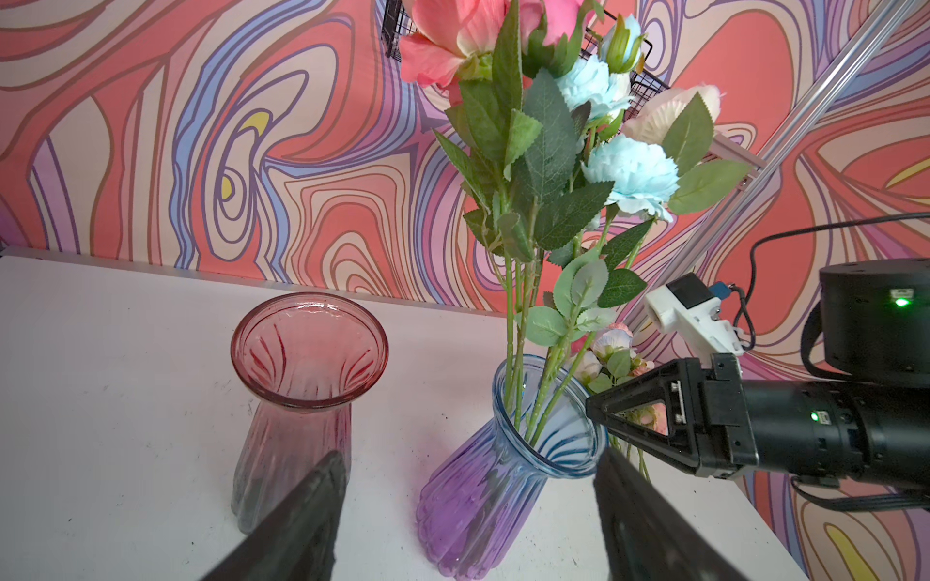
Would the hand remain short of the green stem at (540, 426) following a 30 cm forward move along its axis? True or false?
false
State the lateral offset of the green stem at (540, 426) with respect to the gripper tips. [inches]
It's 2.6 in to the right.
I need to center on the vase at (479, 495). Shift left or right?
Easy: right.
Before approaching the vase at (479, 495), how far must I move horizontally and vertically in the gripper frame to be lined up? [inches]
Shift 0.5 in to the right and 7.7 in down.
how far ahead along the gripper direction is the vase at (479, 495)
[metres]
0.117 m or so.
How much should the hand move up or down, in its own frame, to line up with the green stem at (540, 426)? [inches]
Move the gripper 5.5 in down.
